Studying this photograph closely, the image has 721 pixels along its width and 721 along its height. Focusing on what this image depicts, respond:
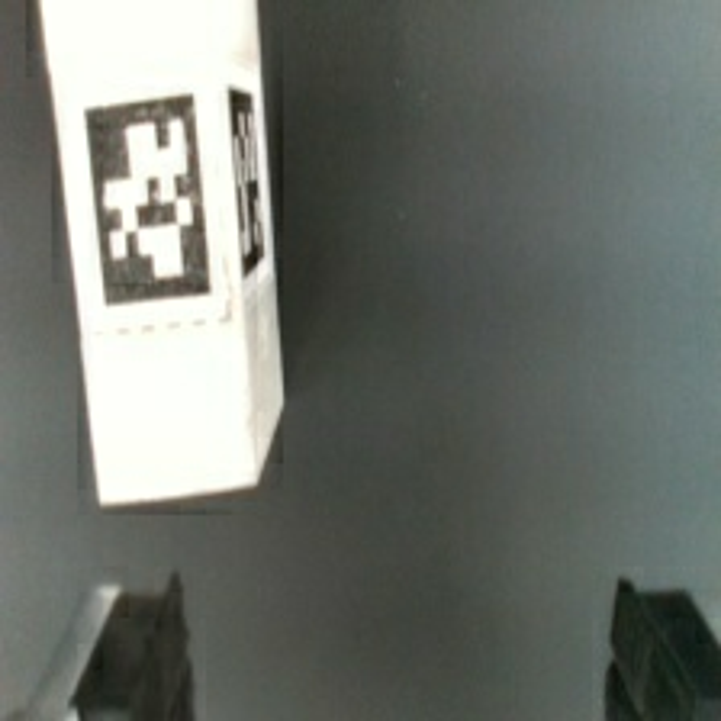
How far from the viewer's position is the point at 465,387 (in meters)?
0.127

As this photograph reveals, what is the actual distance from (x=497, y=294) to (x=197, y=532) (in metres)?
0.085

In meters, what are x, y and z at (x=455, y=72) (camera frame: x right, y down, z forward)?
(0.021, -0.037, 0.117)

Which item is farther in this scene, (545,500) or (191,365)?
(545,500)

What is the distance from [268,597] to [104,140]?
0.250 feet

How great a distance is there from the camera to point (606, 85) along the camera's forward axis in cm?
11.7

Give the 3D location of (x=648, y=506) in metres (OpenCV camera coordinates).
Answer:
(0.071, 0.022, 0.129)

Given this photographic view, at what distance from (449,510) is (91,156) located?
9.2 cm

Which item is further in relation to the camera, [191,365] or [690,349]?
[690,349]

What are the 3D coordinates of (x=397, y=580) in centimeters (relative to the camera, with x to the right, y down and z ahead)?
(0.8, 3.4, 13.4)

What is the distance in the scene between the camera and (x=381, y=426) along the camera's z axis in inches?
5.09

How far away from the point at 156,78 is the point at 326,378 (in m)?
0.056

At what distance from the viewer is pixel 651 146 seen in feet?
0.387

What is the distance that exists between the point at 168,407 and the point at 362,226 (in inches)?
1.97

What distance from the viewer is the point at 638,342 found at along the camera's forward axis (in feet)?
0.406

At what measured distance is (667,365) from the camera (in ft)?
0.407

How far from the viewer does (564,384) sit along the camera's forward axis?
0.413ft

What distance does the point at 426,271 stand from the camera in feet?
0.406

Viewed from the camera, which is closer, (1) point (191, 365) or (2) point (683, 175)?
(1) point (191, 365)

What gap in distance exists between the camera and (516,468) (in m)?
0.129

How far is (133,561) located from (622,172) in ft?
0.442
